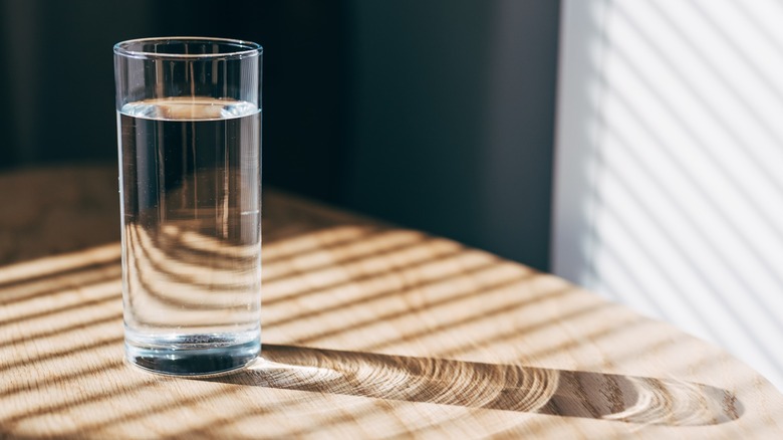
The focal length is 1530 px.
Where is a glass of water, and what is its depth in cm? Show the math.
Position in the image: (190, 203)
Endpoints: (187, 37), (193, 372)
Size in pixels = sqrt((193 - 187)^2 + (372 - 37)^2) = 335 px
Actual size: about 14.5 cm
Distance = focal length * actual size / size in pixels = 1530 * 14.5 / 335 = 66.2 cm
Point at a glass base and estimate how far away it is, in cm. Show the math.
Position in the image: (192, 354)
Endpoints: (125, 355), (258, 353)
Size in pixels = sqrt((258 - 125)^2 + (355 - 353)^2) = 133 px
Actual size: about 5.9 cm
Distance = focal length * actual size / size in pixels = 1530 * 5.9 / 133 = 67.9 cm
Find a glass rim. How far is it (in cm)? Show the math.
Position in the image: (228, 42)
Endpoints: (114, 48), (263, 48)
Size in pixels = 263 - 114 = 149 px
Actual size: about 6.5 cm
Distance = focal length * actual size / size in pixels = 1530 * 6.5 / 149 = 66.7 cm
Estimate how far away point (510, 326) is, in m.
0.745
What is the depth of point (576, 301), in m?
0.777
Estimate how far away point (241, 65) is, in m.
0.659
